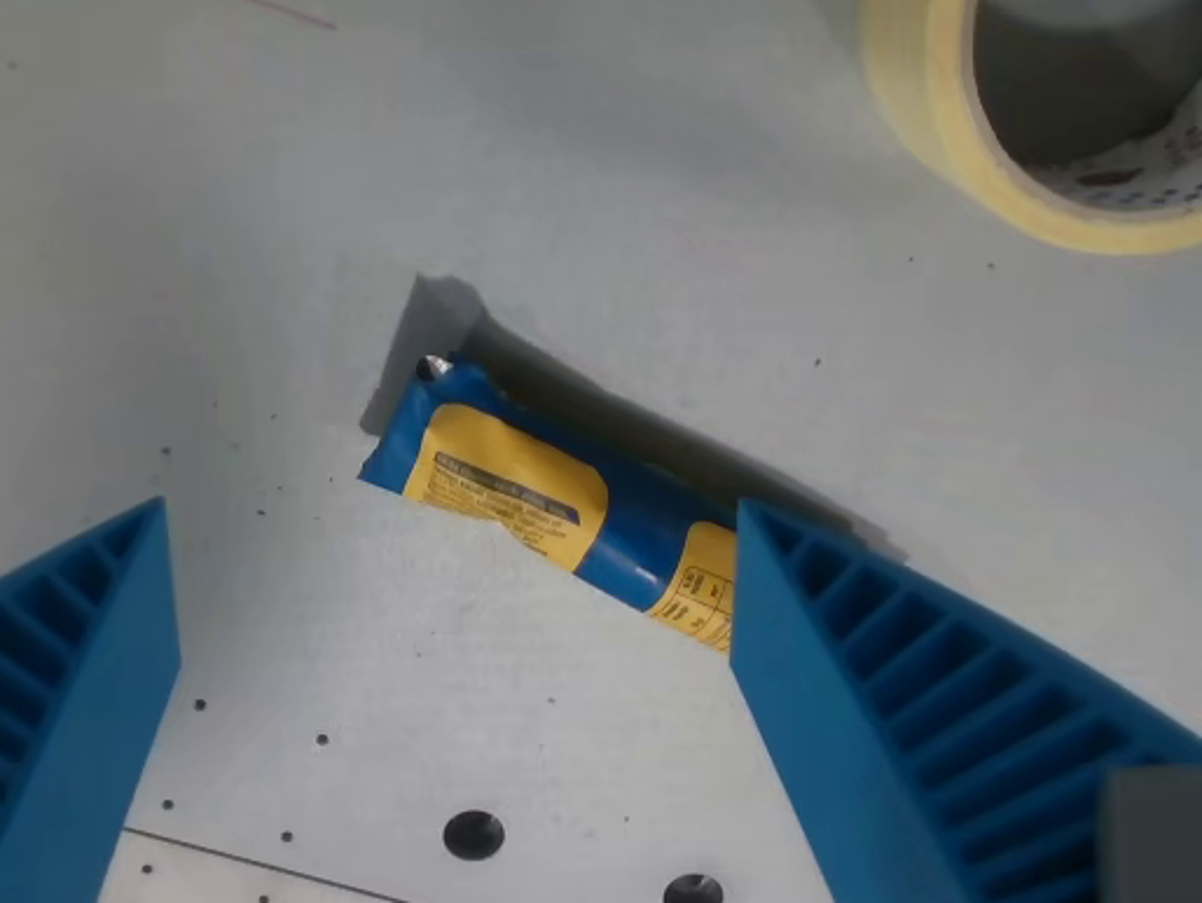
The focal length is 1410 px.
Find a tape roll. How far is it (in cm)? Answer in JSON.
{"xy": [1133, 197], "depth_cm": 31.7}
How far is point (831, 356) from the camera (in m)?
0.359
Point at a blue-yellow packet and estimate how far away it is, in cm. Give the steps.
Position in the image: (618, 522)
Endpoints: (547, 554), (599, 445)
Size in pixels = √((599 − 547)² + (554 − 445)²) = 121 px
True size ≈ 3.0 cm
Depth = focal length × true size ÷ size in pixels = 1410 × 3.0 ÷ 121 = 35.0 cm
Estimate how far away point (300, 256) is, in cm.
34.7
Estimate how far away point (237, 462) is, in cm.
37.1
